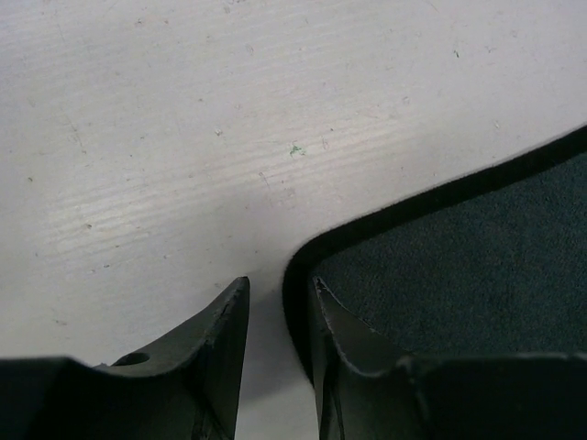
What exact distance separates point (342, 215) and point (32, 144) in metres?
0.127

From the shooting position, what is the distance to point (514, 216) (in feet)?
0.547

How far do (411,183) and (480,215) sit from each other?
0.121ft

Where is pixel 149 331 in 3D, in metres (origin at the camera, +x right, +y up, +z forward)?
(-0.062, -0.045, 0.147)

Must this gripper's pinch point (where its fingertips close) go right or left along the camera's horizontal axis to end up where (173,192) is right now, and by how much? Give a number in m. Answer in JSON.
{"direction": "left", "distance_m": 0.043}

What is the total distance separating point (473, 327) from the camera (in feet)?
0.547

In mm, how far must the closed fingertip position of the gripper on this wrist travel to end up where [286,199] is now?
35

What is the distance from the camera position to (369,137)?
0.511 feet

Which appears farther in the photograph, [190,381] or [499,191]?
[499,191]

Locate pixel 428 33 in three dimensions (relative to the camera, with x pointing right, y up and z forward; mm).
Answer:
(57, 84, 157)

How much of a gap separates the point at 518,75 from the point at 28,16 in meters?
0.208

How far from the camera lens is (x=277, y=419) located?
0.157 meters

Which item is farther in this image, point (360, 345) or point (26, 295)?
point (26, 295)

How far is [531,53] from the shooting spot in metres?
0.164

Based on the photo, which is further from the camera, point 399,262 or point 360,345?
point 399,262

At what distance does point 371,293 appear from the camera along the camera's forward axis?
159 mm

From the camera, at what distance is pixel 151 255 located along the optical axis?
14.6 centimetres

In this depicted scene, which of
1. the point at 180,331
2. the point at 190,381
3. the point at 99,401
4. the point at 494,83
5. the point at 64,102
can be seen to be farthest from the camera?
the point at 494,83

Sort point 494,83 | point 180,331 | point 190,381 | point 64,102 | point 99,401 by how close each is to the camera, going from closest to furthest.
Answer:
point 99,401 < point 190,381 < point 180,331 < point 64,102 < point 494,83

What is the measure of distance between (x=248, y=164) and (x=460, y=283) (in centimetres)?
11.1

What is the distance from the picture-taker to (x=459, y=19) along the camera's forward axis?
0.521ft

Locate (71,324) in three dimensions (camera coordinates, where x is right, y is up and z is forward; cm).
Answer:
(-9.2, -4.1, 14.3)

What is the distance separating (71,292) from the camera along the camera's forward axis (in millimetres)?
143

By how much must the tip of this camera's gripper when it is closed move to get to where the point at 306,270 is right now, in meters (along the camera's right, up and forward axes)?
(0.011, 0.004, 0.007)

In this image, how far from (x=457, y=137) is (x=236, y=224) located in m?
0.106

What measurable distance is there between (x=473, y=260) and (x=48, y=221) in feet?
0.601

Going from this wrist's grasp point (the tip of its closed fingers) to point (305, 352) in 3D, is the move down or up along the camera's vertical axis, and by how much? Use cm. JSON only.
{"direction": "down", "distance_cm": 3.2}
